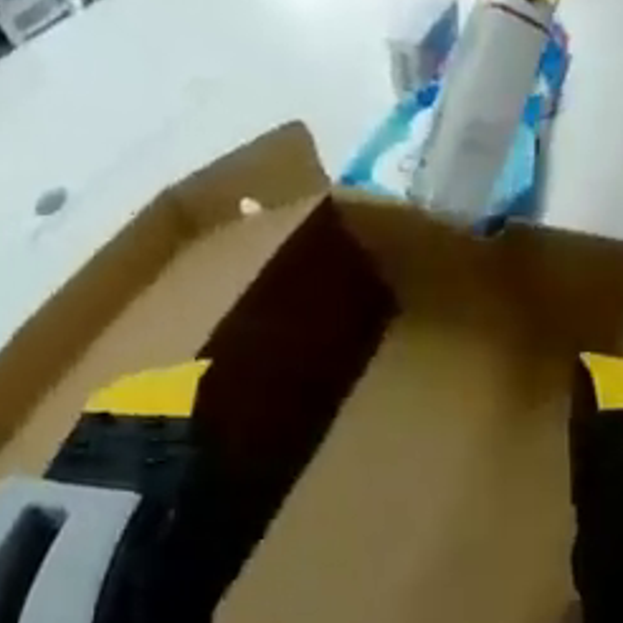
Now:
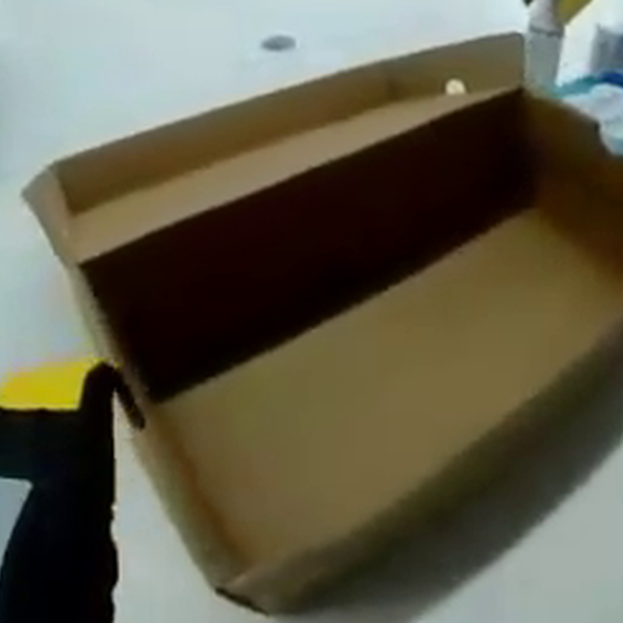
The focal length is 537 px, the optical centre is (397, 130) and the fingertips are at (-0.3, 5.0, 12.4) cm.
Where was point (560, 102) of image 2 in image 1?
[385, 196]
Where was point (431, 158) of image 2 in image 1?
[274, 314]
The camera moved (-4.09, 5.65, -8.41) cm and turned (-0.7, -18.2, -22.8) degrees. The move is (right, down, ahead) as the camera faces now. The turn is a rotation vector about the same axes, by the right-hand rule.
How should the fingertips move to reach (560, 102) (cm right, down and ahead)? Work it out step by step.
In image 1: (385, 196)
Lens distortion: small
With the camera's turn undone = (385, 196) rotated by (0.7, 18.2, 22.8) degrees = (531, 216)
Parallax in y = 216 - 102 = 114 px
Pixels from centre = 216 - 130 = 86 px
Depth = (focal length × move down - pixels from centre × move ahead) / parallax = (537 × 5.65 - 86 × (-8.41)) / 114 = (3034.05 - (-723.26)) / 114 = 3757.31 / 114 = 33.0 cm
Right of the camera ≈ 10.4 cm
Down from the camera ≈ -1.7 cm
Offset = (right, down, depth) - fingertips = (10.4, -1.7, 33.0) - (-0.3, 5.0, 12.4) = (10.7, -6.7, 20.6) cm
Between the fingers? no
